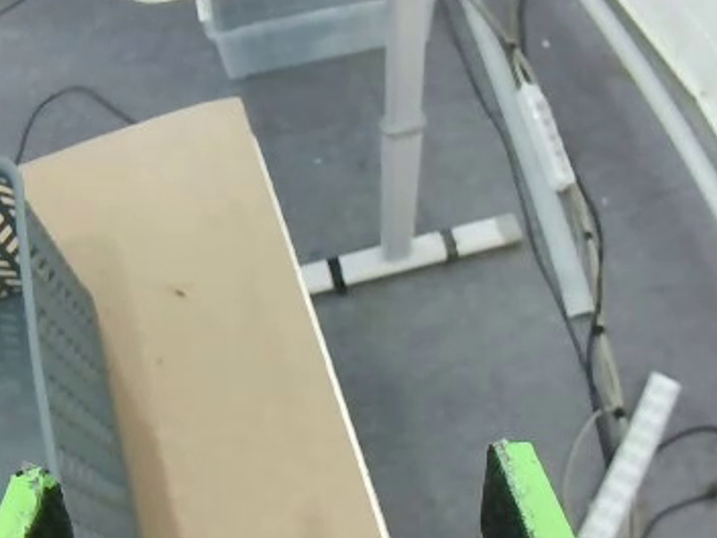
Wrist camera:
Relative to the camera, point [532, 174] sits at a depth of 5.0 feet.
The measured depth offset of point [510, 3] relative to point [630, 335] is 1.3 feet.
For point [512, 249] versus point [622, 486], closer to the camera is point [622, 486].
